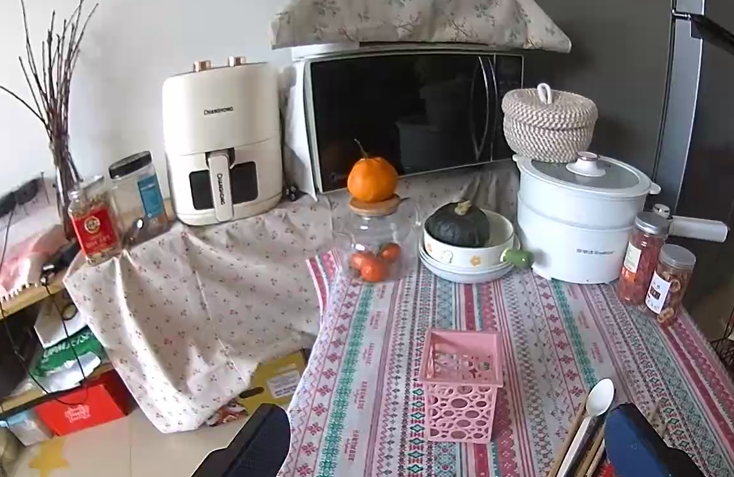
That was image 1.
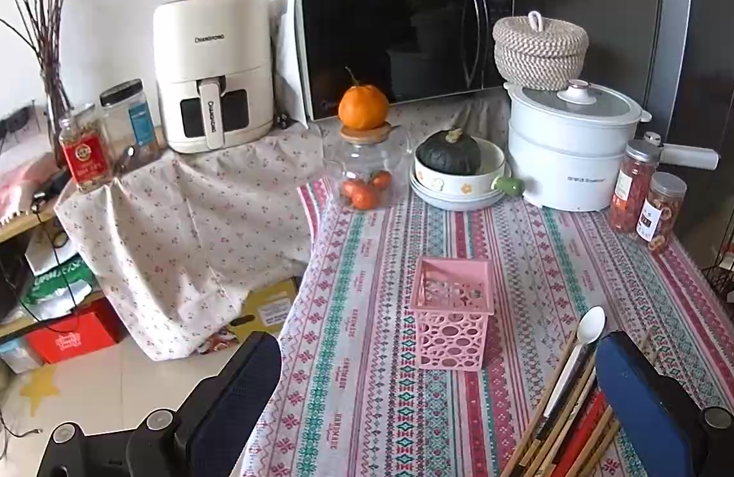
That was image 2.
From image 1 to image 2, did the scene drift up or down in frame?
up
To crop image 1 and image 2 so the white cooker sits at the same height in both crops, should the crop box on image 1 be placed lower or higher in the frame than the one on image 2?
lower
